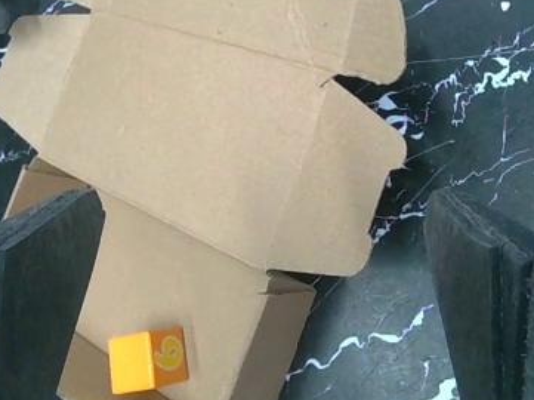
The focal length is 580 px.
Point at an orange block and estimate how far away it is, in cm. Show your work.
Location: (147, 359)
Edge pixels: (109, 366), (184, 355)
Size in pixels = √((184 − 109)² + (366 − 355)²) = 76 px
Actual size ≈ 3.9 cm
Distance = focal length × actual size ÷ size in pixels = 580 × 3.9 ÷ 76 = 29.8 cm
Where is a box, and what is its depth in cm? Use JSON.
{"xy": [190, 100], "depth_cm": 28.8}
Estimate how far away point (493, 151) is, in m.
0.269
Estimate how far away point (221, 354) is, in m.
0.311
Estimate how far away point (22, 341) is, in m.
0.107
